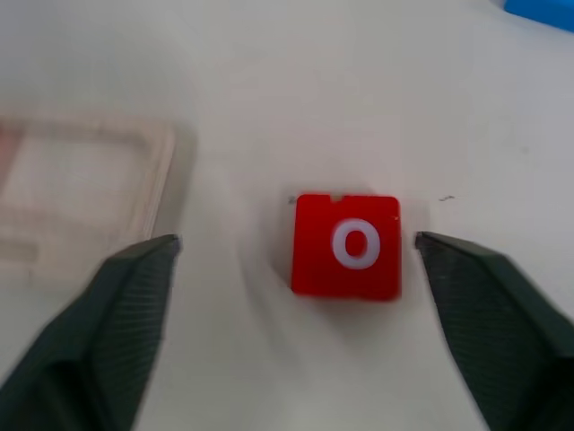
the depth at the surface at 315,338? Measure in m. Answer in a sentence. The camera is separated from the surface at 315,338 by 0.123 m.
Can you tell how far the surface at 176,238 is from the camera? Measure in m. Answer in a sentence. The surface at 176,238 appears at a camera distance of 0.100 m.
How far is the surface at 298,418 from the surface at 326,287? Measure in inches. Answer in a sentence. The Euclidean distance from the surface at 298,418 to the surface at 326,287 measures 1.8 in.
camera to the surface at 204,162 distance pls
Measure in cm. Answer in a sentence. In this image, the depth of the surface at 204,162 is roughly 14.8 cm.
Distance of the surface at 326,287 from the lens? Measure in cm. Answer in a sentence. Measured from the camera, the surface at 326,287 is 11.3 cm away.
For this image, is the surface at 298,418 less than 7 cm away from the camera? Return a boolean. false
